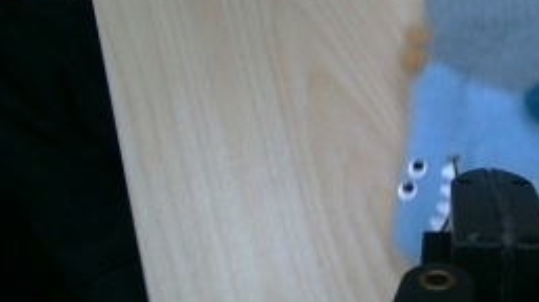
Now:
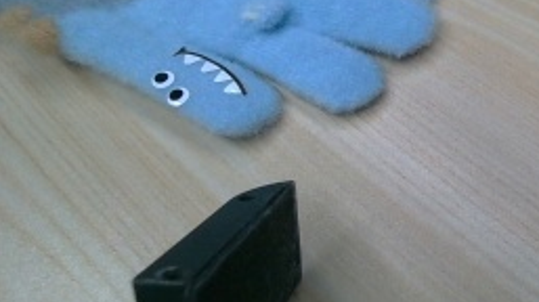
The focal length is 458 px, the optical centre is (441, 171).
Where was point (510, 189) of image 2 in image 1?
out of view
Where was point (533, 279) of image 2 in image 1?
out of view
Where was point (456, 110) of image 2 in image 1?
out of view
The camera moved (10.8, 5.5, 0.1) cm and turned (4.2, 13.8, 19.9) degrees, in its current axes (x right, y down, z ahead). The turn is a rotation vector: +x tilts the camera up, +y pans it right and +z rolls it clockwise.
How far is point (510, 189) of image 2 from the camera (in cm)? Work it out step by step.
Match in image 1: out of view, so can't triangulate
Depth by eye ≈ 11.2 cm
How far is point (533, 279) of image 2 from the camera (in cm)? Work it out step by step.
Match in image 1: out of view, so can't triangulate
Depth by eye ≈ 10.1 cm
